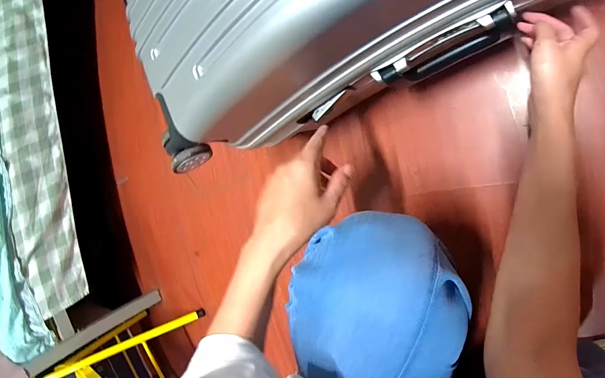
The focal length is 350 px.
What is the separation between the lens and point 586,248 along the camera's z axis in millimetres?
384

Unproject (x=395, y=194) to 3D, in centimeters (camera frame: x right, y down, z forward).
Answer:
(15.1, 0.8, 56.4)

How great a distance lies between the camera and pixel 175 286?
3.517 feet

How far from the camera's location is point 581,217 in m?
0.38

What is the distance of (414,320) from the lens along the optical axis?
0.689ft

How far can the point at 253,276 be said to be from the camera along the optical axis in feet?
1.01

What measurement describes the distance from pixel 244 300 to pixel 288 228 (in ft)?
0.26

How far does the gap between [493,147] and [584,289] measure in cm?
26.3

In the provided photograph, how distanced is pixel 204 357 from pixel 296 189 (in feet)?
0.61

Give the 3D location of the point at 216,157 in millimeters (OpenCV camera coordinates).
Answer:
(-203, -78, 811)

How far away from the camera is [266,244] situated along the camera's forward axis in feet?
1.02

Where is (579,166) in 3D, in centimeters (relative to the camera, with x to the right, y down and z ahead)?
(37.7, -5.1, 37.9)

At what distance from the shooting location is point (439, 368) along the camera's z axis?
249 millimetres

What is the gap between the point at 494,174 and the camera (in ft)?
1.49

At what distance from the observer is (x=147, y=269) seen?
1.18 meters
